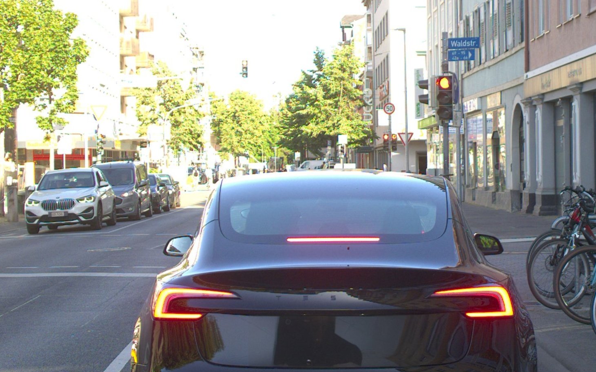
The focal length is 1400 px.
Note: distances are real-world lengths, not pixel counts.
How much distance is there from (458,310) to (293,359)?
715 mm

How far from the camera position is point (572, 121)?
119ft

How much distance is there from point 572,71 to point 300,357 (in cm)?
2940

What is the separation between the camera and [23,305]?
15.2 m

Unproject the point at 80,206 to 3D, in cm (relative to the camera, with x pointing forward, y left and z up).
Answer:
(3426, 531, -49)

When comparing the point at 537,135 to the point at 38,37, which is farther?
the point at 38,37

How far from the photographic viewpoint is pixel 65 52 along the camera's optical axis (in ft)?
171

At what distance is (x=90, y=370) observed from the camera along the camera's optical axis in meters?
10.2

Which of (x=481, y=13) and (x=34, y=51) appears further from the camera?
(x=481, y=13)

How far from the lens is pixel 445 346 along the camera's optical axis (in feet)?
18.7

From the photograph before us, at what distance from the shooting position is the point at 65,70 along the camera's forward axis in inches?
2111

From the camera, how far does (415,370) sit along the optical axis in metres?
5.75

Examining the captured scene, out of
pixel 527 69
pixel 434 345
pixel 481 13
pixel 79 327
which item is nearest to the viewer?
pixel 434 345

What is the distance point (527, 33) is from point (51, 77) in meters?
14.9

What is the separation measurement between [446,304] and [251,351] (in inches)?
32.8

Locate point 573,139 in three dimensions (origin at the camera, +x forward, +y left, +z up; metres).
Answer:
(37.05, -7.33, 1.23)

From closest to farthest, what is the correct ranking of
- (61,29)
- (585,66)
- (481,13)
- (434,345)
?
(434,345) < (585,66) < (61,29) < (481,13)

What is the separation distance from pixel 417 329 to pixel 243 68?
2333 inches

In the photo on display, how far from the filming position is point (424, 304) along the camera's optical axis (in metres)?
5.71

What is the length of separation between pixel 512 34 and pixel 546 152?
23.6 feet

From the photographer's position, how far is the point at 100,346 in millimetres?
11636

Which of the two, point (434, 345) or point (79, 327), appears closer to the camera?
point (434, 345)

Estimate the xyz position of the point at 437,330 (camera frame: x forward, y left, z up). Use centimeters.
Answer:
(581, -58, -60)
